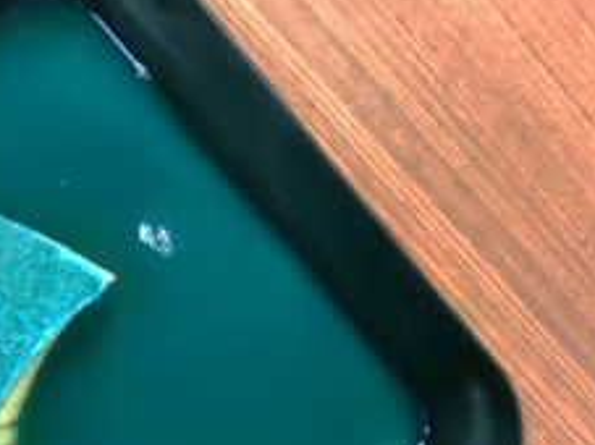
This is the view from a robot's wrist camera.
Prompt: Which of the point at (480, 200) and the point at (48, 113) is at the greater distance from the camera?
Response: The point at (480, 200).

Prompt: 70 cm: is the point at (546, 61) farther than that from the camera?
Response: No.

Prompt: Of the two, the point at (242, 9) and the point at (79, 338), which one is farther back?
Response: The point at (242, 9).

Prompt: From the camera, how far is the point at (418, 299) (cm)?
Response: ~22.4 cm.

